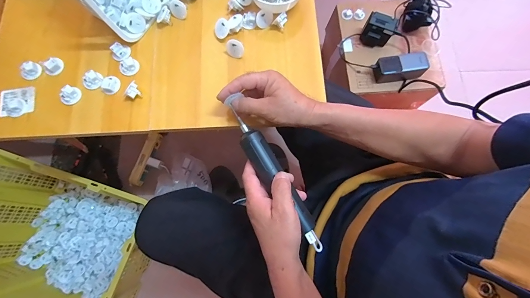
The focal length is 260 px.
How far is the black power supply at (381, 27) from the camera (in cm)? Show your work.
Edge pixels: (385, 14), (371, 47)
Physical span ≈ 10.3 cm
Span in the image = √((385 - 371)² + (47 - 14)²) = 36 px
Depth = focal length · physical span / span in the image = 260 · 10.3 / 36 = 74.4 cm
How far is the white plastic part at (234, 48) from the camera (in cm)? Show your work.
Edge pixels: (234, 39), (234, 58)
Physical span ≈ 3.3 cm
Span in the image = 58 - 39 = 19 px
Depth = focal length · physical span / span in the image = 260 · 3.3 / 19 = 45.2 cm
